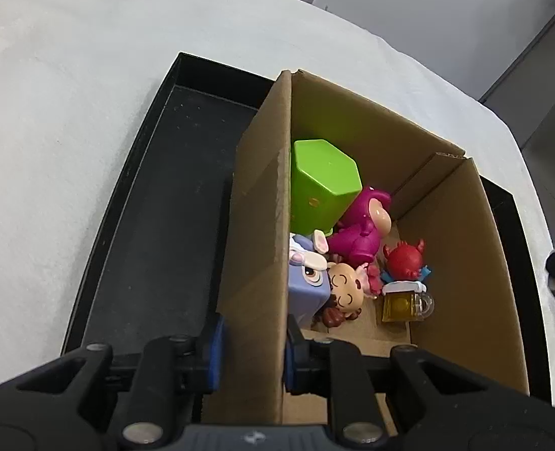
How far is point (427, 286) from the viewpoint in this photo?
25.8 cm

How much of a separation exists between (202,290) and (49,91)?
21.5 centimetres

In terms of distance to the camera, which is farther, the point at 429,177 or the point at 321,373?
the point at 429,177

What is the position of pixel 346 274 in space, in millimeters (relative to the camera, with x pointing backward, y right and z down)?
(-226, 42, 30)

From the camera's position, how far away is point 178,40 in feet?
1.208

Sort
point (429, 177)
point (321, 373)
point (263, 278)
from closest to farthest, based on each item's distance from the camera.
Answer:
1. point (321, 373)
2. point (263, 278)
3. point (429, 177)

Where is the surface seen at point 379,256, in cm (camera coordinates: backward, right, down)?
(-27.7, 7.8, 2.3)

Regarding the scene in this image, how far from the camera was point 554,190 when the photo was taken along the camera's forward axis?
0.737 metres

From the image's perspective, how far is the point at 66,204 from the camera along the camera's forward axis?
0.218 metres

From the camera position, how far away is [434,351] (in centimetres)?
22.9

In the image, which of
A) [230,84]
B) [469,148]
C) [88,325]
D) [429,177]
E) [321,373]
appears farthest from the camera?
[469,148]

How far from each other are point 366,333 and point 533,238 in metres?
0.381

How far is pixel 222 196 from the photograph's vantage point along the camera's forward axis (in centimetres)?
26.6

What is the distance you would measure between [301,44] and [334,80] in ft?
0.260

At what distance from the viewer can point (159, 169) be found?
257 mm

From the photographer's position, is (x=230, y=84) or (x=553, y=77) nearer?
(x=230, y=84)

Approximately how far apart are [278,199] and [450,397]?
0.104 meters

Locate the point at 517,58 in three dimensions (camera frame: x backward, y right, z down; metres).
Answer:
(-1.328, 1.098, -0.758)

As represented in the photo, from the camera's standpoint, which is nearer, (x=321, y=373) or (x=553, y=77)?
(x=321, y=373)

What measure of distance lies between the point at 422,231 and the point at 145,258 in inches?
7.92

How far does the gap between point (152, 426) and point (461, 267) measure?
0.225m

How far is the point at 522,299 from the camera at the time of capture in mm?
346

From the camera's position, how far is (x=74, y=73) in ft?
0.927
